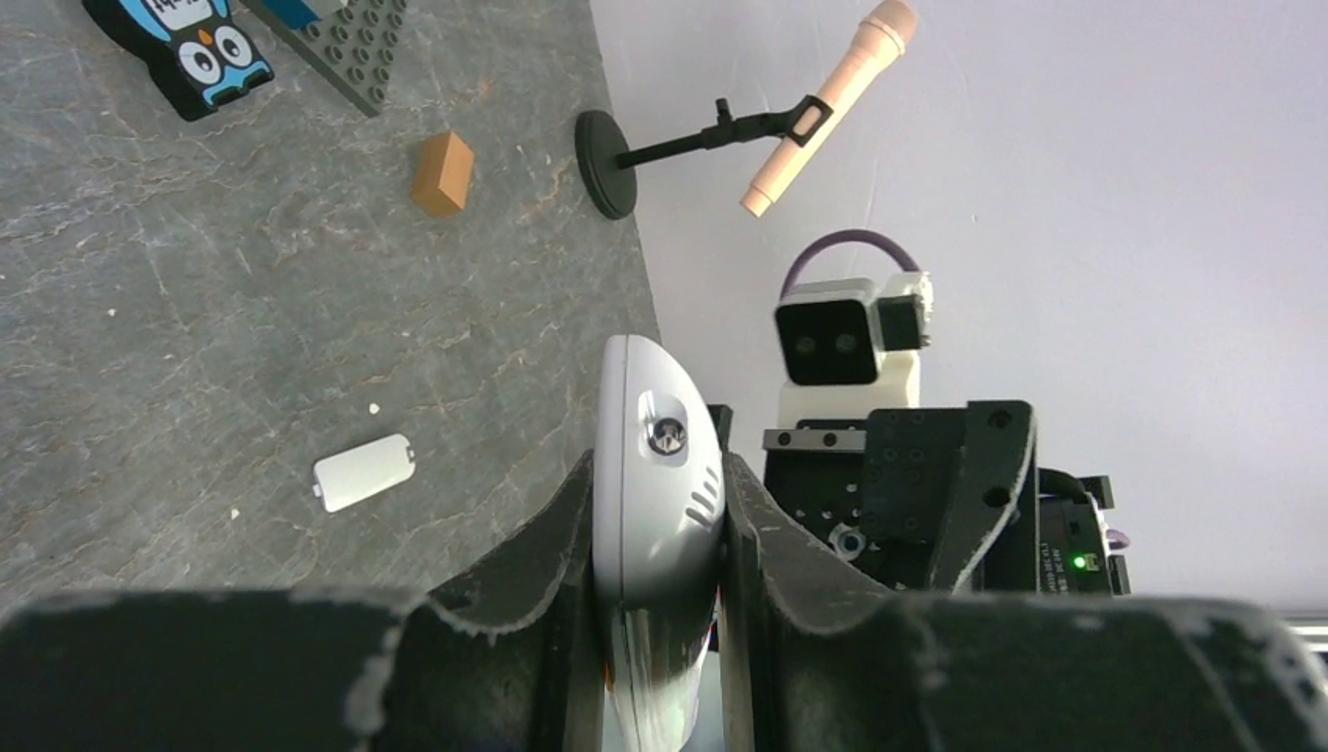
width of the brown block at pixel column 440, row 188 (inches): 1.3
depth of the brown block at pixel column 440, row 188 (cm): 43.1
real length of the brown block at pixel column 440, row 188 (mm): 57
